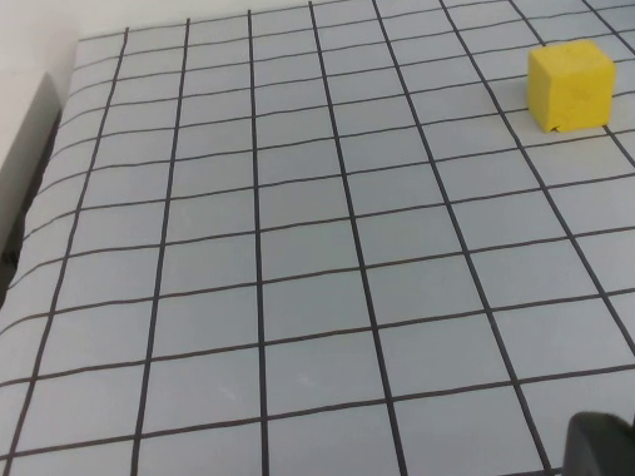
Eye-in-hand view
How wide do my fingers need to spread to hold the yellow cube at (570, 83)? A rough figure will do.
5 centimeters
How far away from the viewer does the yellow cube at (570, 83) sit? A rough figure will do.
40 centimeters
